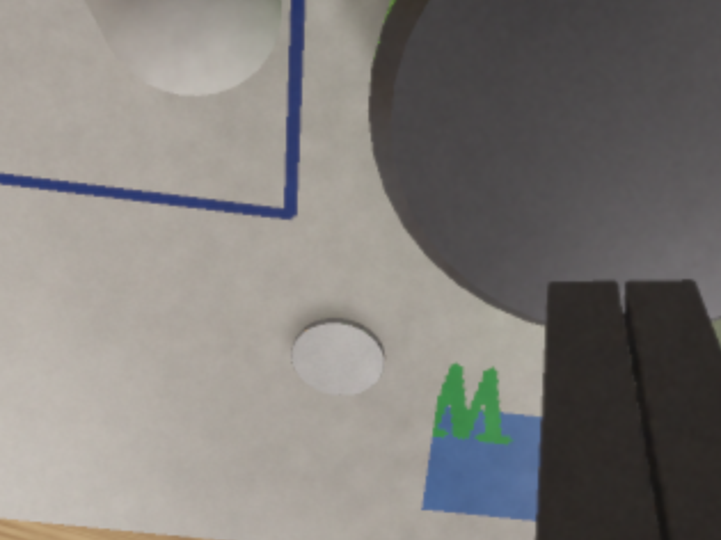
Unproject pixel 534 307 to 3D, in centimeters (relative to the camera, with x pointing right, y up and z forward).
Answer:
(3.0, -0.7, 16.4)

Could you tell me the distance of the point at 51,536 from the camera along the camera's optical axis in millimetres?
268

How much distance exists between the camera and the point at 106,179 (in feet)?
0.664

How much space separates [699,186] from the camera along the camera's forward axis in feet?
0.481

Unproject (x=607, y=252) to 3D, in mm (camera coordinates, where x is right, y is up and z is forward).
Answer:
(41, 3, 156)

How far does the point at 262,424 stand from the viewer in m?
0.236

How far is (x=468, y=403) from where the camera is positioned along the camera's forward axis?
0.224m

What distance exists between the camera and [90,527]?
264mm

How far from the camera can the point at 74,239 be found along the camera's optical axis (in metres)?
0.212

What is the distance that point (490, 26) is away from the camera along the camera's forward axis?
0.449 feet

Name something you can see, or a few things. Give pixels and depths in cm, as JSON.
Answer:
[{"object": "can", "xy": [635, 69], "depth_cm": 13.7}, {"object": "coin", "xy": [337, 355], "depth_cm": 21.8}]
